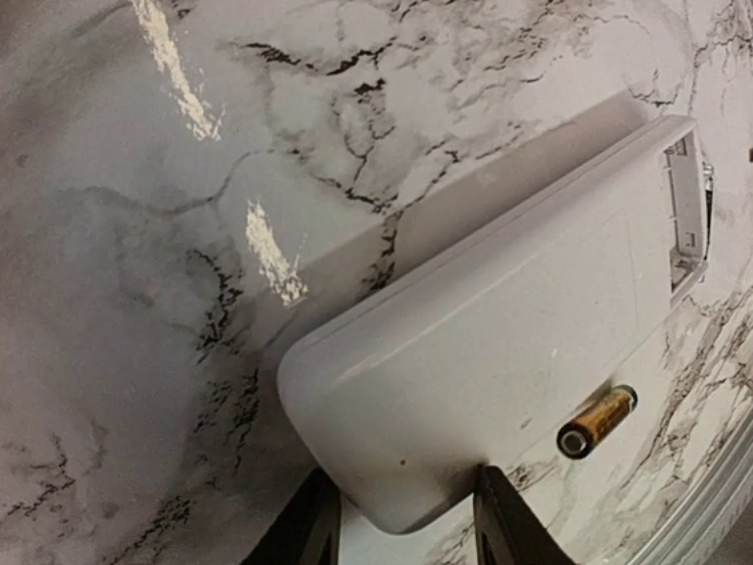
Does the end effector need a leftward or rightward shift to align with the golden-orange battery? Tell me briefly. Right, I think.
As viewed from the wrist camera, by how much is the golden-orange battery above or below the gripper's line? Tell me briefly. 0.1 cm up relative to the gripper axis.
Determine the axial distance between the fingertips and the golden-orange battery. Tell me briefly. About 1.2 cm along the axis.
